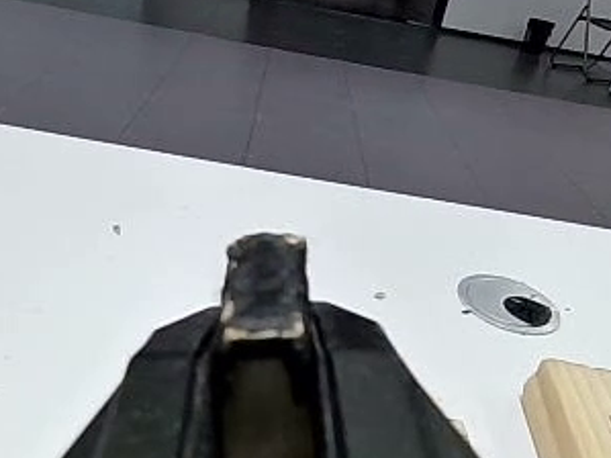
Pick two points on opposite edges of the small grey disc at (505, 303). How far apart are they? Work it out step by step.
Physical size ≈ 6.2 cm
Edges: (457, 287), (558, 321)
Size in pixels = sqrt((558 - 457)^2 + (321 - 287)^2) = 107 px
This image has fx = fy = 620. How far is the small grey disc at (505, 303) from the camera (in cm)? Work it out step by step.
Distance = focal length * physical size / size in pixels = 620 * 6.2 / 107 = 35.9 cm
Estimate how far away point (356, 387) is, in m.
0.072
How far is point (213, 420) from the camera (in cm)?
7.4
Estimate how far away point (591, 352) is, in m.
0.349
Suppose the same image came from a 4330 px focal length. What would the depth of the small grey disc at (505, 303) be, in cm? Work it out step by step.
Distance = focal length * physical size / size in pixels = 4330 * 6.2 / 107 = 250.9 cm
